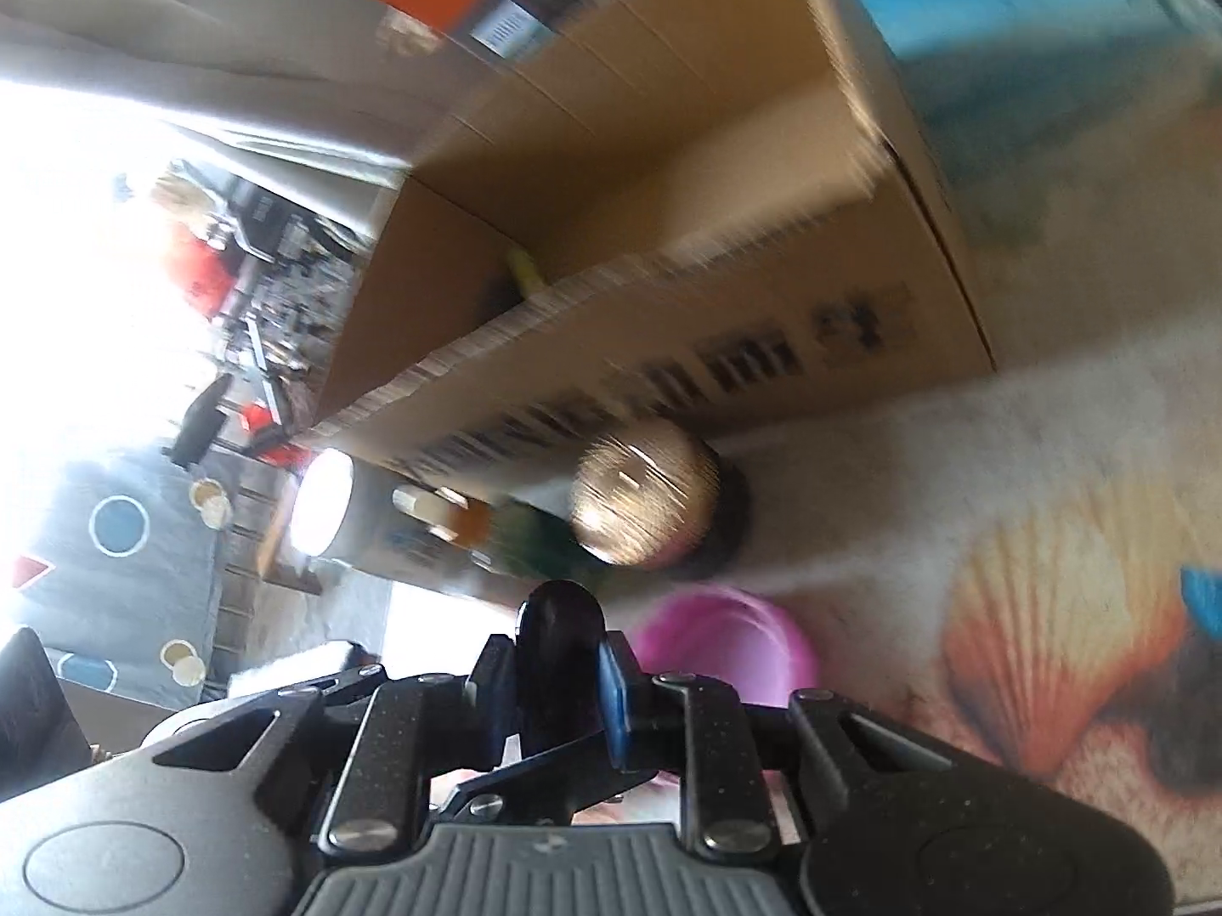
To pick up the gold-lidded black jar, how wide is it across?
2.9 inches
